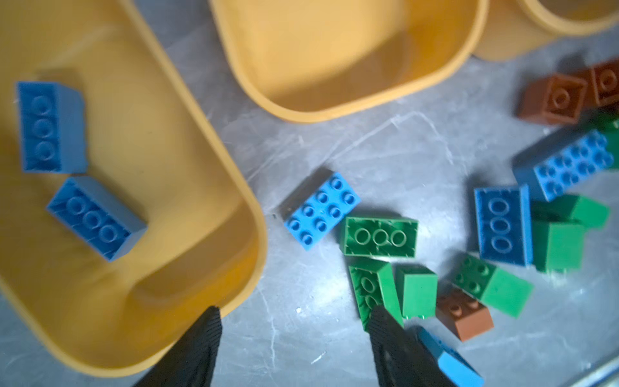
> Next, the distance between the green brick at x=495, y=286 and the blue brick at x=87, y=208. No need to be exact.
Just about 346 millimeters.
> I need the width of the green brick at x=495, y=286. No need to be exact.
31 millimeters wide.
